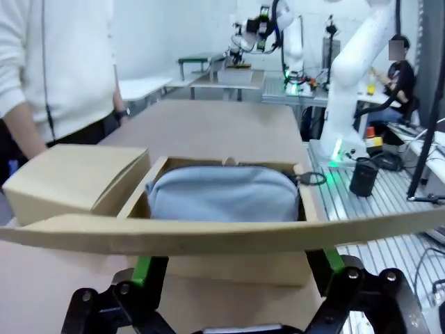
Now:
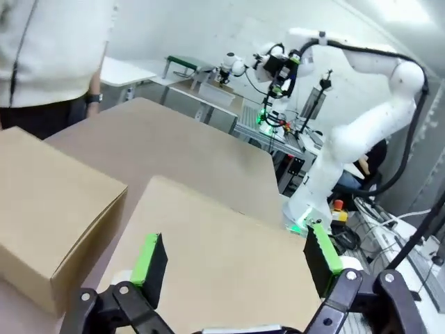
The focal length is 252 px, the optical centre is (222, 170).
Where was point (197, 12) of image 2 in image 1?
[191, 11]
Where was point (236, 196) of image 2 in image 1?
[256, 144]
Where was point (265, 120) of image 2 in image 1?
[288, 82]
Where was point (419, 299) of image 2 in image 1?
out of view
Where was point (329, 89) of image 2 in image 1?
[337, 33]
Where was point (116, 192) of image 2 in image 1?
[139, 155]
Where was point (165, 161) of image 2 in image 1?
[189, 136]
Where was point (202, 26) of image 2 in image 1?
[202, 22]
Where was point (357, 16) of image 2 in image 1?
out of view
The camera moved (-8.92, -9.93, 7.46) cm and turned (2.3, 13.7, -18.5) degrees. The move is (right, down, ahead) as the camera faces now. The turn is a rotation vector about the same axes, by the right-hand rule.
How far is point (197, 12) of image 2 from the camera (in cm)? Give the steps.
Match in image 1: (191, 11)
Lens distortion: too large to triangulate
Depth ≈ 289.3 cm
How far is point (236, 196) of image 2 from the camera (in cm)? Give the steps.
Match in image 1: (256, 144)
Lens distortion: small
Corrected for the turn = (256, 144) rotated by (-2.3, -13.7, 18.5) degrees = (201, 157)
Disparity in y = 157 - 196 = -39 px
Pixels from centre = 157 - 170 = -13 px
Depth = (focal length · move down - pixels from centre · move ahead) / disparity = (252 · (-9.93) - (-13) · 7.46) / (-39) = (-2502.36 - (-96.98)) / (-39) = -2405.38 / (-39) = 61.7 cm
